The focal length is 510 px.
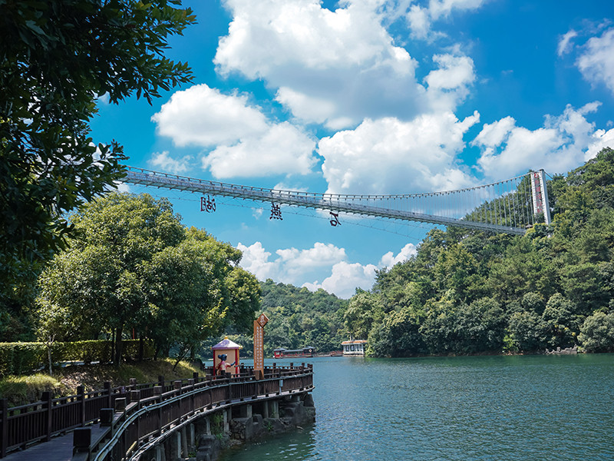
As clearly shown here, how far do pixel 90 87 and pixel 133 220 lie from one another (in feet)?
54.8

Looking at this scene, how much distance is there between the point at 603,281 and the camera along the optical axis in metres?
56.3

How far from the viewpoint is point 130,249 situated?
834 inches

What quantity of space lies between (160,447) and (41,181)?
8.50 m

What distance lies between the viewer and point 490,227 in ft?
260

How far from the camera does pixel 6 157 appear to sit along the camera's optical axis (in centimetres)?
554

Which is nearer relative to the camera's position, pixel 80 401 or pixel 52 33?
pixel 52 33

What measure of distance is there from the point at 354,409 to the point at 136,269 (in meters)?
13.5

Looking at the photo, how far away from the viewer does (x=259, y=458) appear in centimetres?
1680

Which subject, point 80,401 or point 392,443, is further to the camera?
point 392,443

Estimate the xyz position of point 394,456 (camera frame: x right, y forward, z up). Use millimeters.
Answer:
(2805, 16469, -7279)

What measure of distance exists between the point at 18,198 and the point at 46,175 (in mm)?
1270

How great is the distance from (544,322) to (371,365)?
2054 centimetres

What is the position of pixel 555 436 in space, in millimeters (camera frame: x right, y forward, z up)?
(8572, 17656, -7115)

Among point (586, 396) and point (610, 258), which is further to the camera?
point (610, 258)

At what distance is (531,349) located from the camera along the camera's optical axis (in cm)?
6091

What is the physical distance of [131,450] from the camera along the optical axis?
31.6ft

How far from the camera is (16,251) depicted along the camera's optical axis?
6766 millimetres

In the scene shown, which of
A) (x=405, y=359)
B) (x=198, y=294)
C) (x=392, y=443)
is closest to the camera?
(x=392, y=443)

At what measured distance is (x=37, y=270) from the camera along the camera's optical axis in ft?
28.9

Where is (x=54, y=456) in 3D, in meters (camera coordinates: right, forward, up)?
(-4.14, 8.39, -3.70)

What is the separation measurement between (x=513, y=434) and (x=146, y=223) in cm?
1767

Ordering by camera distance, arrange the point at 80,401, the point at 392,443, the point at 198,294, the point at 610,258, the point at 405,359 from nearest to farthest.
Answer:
the point at 80,401 < the point at 392,443 < the point at 198,294 < the point at 610,258 < the point at 405,359
